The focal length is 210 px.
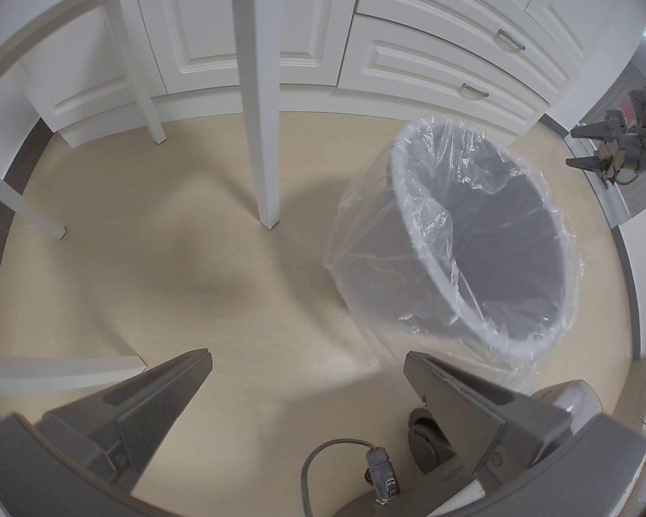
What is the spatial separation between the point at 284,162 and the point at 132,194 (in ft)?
1.114

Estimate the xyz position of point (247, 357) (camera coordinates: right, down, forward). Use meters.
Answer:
(-0.112, 0.150, 0.293)

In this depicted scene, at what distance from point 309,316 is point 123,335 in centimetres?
31.9

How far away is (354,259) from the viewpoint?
174mm

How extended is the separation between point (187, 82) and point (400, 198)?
0.527m

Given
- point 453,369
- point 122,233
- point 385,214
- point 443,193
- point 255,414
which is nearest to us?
point 453,369

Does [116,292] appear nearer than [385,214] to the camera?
No

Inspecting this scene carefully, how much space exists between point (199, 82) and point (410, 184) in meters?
0.510

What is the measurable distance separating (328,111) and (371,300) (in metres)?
0.542

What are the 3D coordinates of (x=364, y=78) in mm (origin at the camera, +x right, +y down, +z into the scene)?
(108, -425, 409)

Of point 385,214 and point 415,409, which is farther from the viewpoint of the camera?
point 415,409

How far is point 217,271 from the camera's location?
1.066 ft

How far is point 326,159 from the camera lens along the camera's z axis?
1.462 feet

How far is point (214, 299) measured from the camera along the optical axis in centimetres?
31.0

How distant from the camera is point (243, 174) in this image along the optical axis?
0.396 m

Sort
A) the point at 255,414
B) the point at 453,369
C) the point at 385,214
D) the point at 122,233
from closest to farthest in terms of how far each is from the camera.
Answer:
the point at 453,369, the point at 385,214, the point at 255,414, the point at 122,233

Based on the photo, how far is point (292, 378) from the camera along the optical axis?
295 mm

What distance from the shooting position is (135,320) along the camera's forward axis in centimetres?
26.9

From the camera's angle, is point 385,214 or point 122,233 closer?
point 385,214

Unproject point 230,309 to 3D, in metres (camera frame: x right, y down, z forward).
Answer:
(-0.143, 0.080, 0.311)

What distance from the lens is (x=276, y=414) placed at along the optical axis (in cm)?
27.2

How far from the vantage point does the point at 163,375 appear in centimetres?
5.9

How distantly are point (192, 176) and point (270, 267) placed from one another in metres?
0.261
